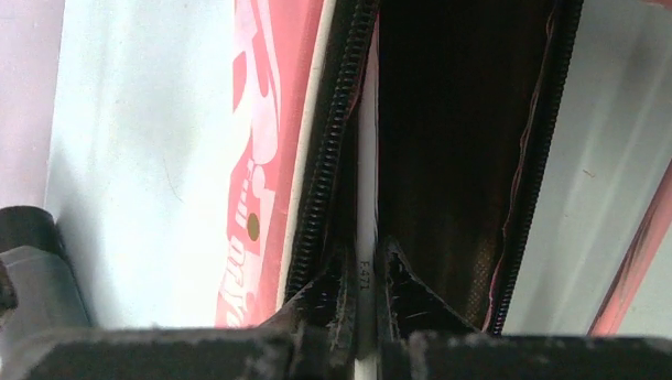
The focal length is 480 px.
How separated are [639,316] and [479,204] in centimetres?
6.8

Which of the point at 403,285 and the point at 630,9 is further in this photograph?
the point at 630,9

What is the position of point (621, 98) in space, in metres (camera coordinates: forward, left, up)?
(0.156, -0.099, 0.032)

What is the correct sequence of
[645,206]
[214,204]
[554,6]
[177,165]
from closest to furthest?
[554,6] < [645,206] < [214,204] < [177,165]

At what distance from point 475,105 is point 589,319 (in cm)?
8.7

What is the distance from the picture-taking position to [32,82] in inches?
20.84

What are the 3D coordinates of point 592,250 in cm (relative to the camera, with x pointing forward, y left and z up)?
(16.1, -9.1, -2.1)

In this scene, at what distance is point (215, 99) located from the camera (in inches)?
12.38

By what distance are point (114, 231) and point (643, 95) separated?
0.383 m

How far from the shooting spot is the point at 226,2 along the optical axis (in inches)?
12.23

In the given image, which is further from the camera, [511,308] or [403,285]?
[511,308]

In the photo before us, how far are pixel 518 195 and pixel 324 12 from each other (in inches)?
3.21

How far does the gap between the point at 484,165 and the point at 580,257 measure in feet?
0.180

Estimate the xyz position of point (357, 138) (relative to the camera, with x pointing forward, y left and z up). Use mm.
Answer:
(112, -5, 12)

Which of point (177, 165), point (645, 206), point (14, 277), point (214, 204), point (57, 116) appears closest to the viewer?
point (645, 206)

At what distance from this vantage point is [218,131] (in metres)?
0.310

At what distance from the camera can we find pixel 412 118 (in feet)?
0.488

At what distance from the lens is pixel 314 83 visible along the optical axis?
10.3 centimetres

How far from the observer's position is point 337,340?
8.0cm

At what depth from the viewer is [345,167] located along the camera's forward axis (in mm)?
113

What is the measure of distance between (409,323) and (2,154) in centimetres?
57.6

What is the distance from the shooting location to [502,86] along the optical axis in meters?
0.141
